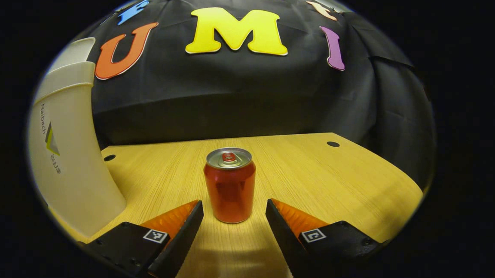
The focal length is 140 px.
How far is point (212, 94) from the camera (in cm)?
40.6
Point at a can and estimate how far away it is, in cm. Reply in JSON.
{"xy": [230, 167], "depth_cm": 13.5}
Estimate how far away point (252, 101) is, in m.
0.435
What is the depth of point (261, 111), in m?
0.458
